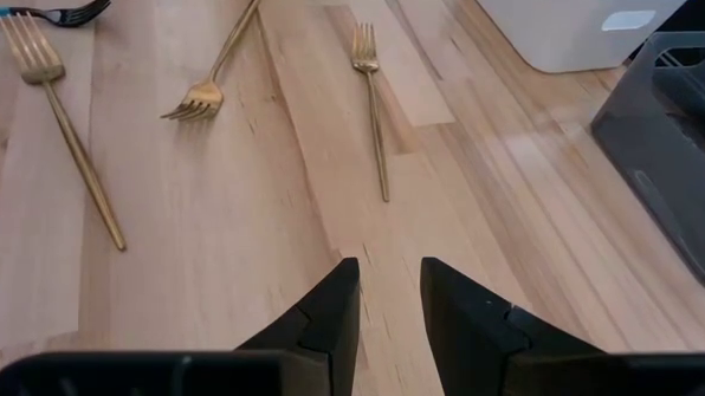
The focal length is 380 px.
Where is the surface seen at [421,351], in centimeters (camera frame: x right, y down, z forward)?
(3.9, 8.6, 21.2)

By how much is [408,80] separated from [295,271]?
20.6 cm

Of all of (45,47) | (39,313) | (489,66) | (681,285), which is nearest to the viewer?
(39,313)

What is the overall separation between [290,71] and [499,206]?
20.2 centimetres

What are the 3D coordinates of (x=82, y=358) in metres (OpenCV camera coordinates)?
(-0.024, 0.015, 0.035)

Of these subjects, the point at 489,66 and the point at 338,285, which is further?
the point at 489,66

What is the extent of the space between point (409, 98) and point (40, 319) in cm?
28.8

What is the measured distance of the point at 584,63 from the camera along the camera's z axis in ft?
1.24

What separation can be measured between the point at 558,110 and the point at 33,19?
45.0 centimetres

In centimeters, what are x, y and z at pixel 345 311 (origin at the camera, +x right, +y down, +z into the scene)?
(-0.1, 2.1, 7.2)

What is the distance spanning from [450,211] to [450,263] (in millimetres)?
41

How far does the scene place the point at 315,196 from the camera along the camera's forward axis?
0.855ft

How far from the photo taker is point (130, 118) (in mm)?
277

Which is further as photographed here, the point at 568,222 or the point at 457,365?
the point at 568,222

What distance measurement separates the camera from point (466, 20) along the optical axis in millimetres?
418

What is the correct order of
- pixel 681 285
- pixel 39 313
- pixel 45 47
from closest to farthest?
1. pixel 39 313
2. pixel 681 285
3. pixel 45 47

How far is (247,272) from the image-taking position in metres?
0.22

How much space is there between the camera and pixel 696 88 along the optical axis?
1.101 feet

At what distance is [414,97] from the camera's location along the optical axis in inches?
13.12

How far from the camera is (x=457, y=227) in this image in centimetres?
26.2

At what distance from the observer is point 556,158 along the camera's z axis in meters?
0.32

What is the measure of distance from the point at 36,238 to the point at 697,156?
1.375 feet

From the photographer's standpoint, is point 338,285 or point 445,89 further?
point 445,89
